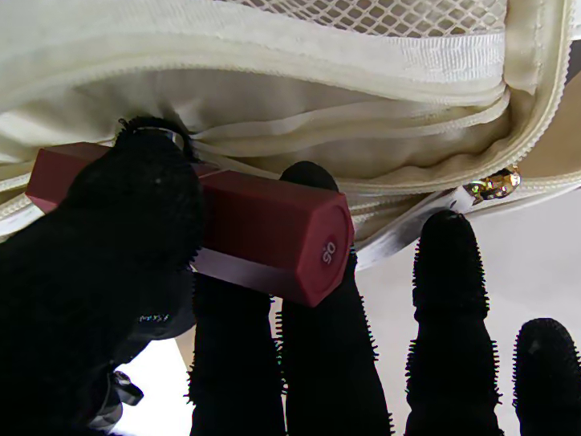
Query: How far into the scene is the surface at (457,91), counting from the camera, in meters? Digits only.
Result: 0.100
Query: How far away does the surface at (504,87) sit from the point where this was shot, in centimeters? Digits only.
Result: 10.2
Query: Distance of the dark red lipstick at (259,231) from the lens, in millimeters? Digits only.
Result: 97
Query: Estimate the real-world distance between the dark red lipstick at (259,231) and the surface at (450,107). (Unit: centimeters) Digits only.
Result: 5.6
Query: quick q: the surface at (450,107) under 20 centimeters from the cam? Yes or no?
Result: yes
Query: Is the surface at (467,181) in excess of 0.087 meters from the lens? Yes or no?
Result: yes
